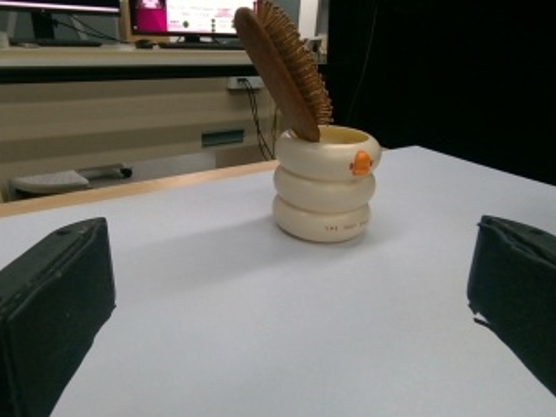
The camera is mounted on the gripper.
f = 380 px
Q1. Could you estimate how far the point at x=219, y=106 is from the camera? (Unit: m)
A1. 1.604 metres

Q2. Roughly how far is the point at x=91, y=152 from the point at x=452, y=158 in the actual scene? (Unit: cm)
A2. 124.1 centimetres

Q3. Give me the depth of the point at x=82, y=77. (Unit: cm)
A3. 98.6 centimetres

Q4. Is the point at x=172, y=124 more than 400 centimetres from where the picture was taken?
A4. nope

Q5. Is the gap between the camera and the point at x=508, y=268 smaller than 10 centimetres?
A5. yep

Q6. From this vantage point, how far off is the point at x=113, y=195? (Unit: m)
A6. 0.497 metres

